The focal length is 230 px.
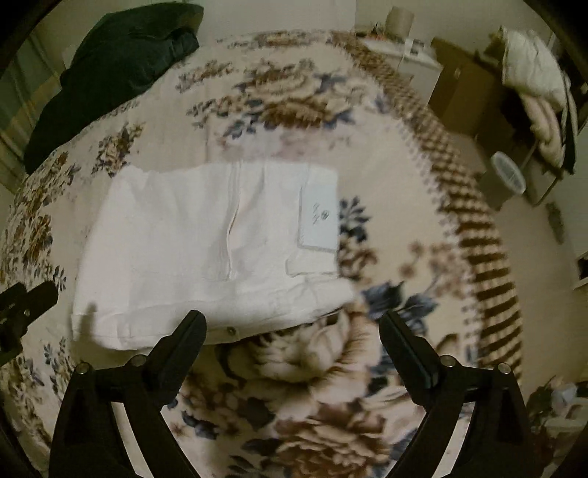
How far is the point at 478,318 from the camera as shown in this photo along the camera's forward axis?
186mm

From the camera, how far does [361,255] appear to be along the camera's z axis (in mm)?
227

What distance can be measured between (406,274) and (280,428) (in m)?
0.20

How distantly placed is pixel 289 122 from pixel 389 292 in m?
0.29

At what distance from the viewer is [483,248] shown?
21.7 centimetres

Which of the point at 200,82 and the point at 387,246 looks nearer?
the point at 387,246

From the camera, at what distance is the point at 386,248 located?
22.9cm

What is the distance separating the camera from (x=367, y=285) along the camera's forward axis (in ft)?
0.70

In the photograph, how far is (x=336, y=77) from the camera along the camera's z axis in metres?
0.40

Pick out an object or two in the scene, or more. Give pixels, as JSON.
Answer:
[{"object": "paper label", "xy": [319, 220]}]

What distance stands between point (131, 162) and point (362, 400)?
0.49 meters

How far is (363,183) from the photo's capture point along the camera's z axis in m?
0.27

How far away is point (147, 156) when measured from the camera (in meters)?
0.31

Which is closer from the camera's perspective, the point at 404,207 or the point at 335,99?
the point at 404,207

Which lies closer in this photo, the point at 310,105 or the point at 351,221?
the point at 351,221

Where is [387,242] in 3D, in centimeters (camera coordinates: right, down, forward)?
(10.6, -0.8, 23.1)

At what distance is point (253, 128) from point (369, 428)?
42.6 centimetres

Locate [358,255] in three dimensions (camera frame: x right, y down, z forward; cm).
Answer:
(7.0, 0.7, 22.8)
